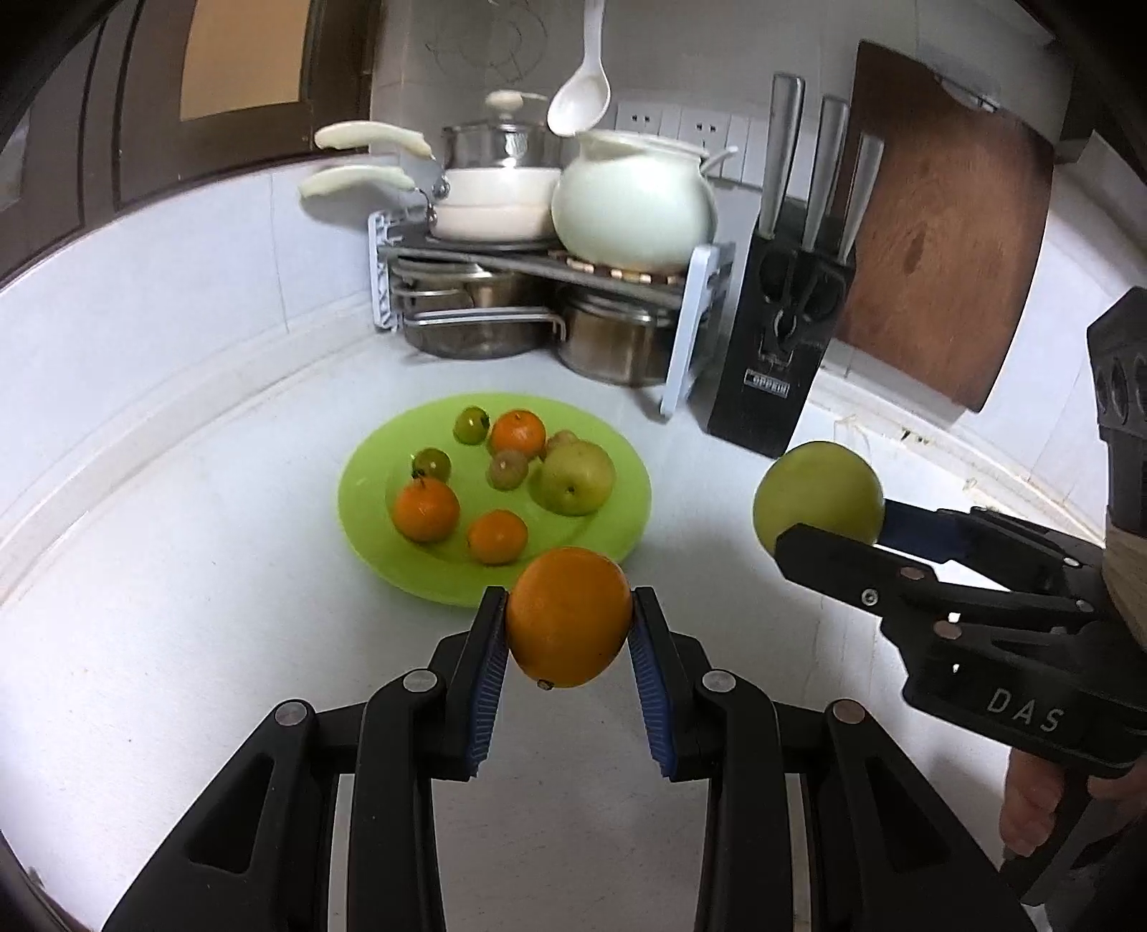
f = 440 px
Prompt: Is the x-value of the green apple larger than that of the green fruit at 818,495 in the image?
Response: no

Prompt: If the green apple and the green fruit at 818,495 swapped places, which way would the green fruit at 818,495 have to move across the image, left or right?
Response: left

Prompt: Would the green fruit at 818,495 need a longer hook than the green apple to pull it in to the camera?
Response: no

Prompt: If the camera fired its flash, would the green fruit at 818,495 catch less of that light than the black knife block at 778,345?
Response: no

